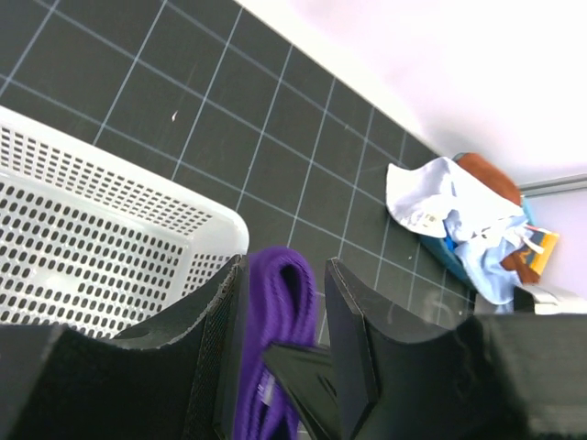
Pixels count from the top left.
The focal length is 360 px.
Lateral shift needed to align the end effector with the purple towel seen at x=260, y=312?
Left: 16 millimeters.

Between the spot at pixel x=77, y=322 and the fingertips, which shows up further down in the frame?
The spot at pixel x=77, y=322.

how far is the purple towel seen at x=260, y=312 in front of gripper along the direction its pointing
14 millimeters.

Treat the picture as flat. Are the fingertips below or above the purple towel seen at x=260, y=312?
Above.

